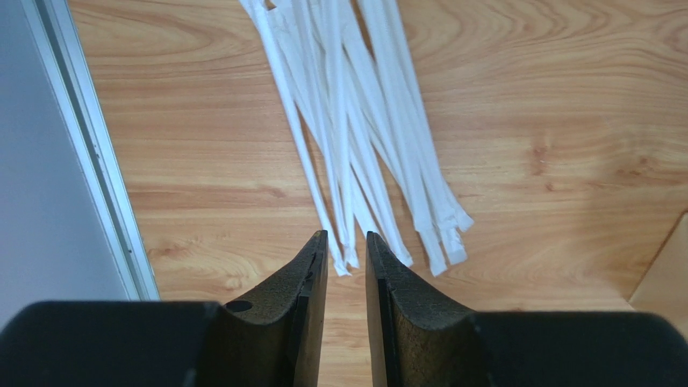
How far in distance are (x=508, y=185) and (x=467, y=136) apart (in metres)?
0.060

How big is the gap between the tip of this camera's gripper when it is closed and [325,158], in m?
0.113

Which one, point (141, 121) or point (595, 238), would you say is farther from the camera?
point (595, 238)

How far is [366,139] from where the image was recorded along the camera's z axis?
9.76 inches

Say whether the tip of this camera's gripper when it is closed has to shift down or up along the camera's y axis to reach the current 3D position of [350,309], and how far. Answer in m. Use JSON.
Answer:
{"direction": "down", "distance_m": 0.090}

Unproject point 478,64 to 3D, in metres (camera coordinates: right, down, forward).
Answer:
(0.089, -0.092, 0.240)

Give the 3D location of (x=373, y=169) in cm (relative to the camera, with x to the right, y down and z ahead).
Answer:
(1.8, -2.0, 25.8)

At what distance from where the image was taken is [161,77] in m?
0.230

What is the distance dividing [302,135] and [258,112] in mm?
34

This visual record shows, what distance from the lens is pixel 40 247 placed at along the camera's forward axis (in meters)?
0.268

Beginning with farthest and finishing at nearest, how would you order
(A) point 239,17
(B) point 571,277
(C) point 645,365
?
(B) point 571,277 > (A) point 239,17 > (C) point 645,365

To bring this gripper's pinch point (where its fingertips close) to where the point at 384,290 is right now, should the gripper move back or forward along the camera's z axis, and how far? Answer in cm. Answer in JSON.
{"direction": "back", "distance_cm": 6.5}

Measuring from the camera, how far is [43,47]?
24.4 centimetres

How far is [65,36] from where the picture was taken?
0.222 m

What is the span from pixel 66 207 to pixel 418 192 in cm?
28.8

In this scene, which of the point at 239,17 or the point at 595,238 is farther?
the point at 595,238

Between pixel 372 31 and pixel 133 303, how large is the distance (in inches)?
8.55

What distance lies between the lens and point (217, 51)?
225 mm

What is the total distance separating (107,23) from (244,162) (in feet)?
0.387

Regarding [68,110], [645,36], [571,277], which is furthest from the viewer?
[571,277]

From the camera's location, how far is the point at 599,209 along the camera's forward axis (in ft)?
1.003

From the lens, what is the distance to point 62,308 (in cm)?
3.3

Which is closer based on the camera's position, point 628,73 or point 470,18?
point 470,18

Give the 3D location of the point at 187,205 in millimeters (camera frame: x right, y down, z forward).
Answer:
(-127, 7, 275)

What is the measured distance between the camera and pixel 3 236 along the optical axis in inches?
9.56

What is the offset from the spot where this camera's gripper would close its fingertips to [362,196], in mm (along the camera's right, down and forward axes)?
(11, -19, 124)

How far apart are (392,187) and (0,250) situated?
0.284 m
